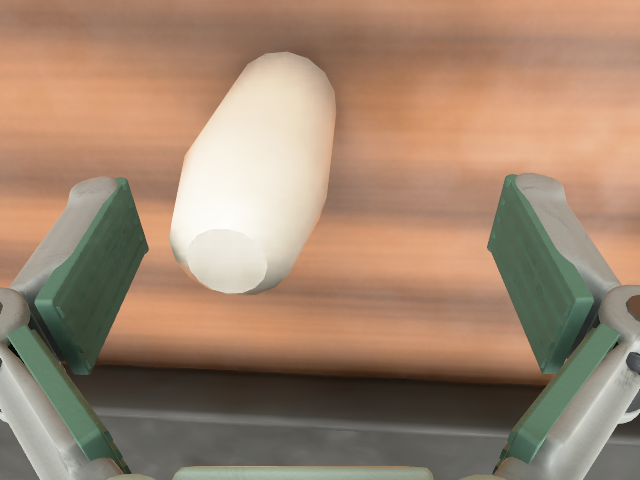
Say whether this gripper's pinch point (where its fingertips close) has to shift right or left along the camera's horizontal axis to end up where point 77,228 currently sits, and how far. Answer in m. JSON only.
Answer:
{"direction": "left", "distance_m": 0.053}

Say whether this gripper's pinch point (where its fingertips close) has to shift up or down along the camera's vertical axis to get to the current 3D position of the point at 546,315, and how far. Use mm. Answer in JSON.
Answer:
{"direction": "down", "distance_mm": 24}

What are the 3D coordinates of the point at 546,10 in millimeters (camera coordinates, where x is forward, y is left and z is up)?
(150, -68, 69)

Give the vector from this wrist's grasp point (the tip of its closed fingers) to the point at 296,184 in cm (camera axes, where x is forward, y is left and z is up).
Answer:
(-3.0, 0.4, 0.4)

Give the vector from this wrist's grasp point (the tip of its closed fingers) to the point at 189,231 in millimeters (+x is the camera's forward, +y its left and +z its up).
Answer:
(-40, 24, -6)

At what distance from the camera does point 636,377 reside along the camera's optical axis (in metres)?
0.09

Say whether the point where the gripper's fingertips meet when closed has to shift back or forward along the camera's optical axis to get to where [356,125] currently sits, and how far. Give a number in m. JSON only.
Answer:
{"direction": "forward", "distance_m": 0.038}

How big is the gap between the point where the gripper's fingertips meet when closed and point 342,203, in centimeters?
5.7

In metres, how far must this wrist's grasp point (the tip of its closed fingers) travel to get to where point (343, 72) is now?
0.06

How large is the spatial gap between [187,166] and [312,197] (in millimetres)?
28

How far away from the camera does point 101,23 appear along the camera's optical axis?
0.16m

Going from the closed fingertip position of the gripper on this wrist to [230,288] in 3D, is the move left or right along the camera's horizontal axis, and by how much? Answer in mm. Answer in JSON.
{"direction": "left", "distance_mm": 17}

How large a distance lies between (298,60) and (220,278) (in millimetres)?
87

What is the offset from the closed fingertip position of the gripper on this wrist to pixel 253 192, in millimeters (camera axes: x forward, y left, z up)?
(-40, 12, 1)

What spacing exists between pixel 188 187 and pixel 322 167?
33 millimetres

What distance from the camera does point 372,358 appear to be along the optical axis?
23.9cm

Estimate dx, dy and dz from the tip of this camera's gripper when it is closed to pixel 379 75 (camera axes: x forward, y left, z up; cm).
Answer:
(2.8, -2.1, 4.6)

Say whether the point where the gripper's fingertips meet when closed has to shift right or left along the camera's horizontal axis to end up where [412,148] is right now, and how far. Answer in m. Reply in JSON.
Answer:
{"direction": "right", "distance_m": 0.034}

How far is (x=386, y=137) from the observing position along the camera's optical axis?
17.6cm

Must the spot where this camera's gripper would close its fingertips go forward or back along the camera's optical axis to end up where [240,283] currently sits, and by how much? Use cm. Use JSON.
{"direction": "back", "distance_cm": 3.5}
